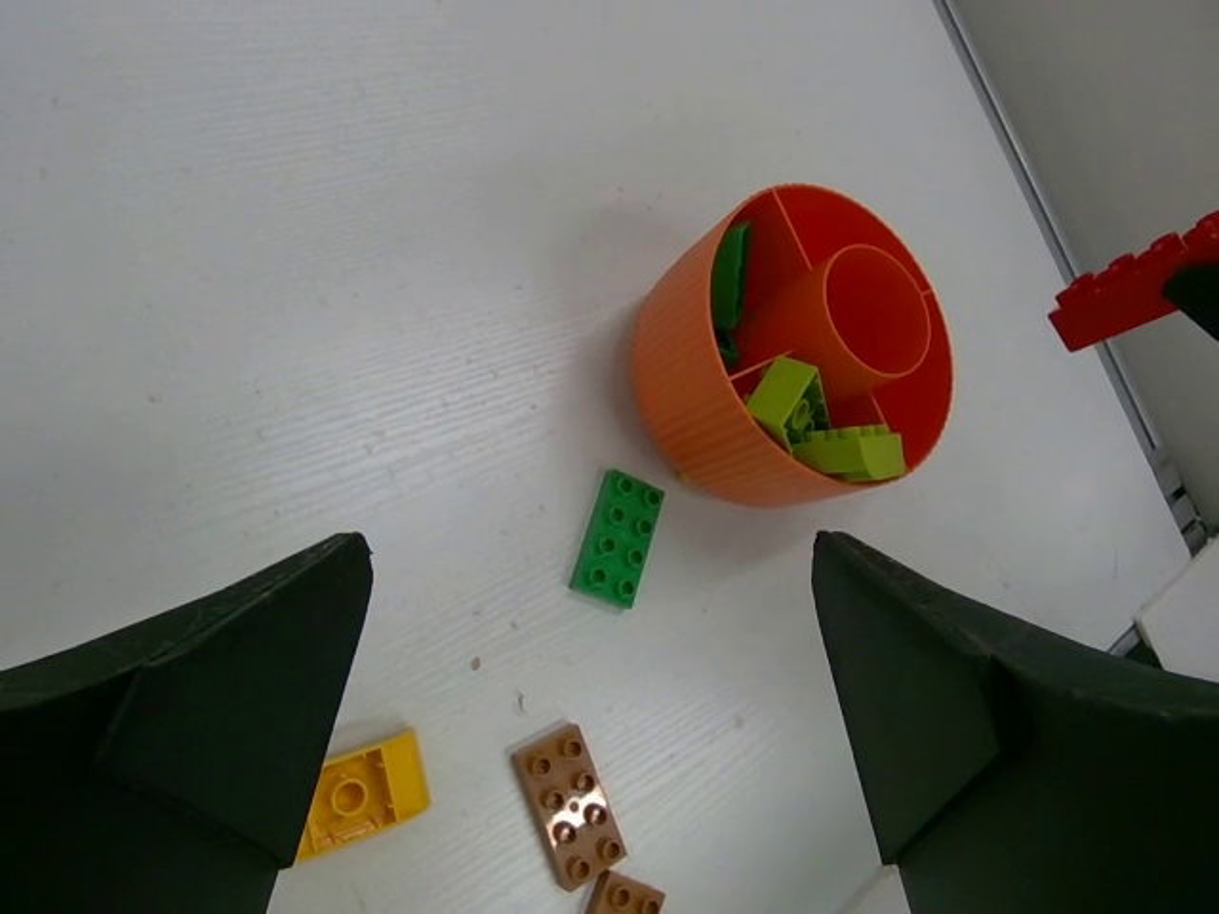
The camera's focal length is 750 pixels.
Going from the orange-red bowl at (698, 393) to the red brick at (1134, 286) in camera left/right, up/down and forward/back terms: 159 millimeters to the right, 35 millimeters up and 51 millimeters back.
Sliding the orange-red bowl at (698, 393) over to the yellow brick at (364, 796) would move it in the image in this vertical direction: down.
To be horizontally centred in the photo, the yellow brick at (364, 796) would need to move right.
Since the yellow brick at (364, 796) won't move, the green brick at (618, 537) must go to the left in the image to meet it.
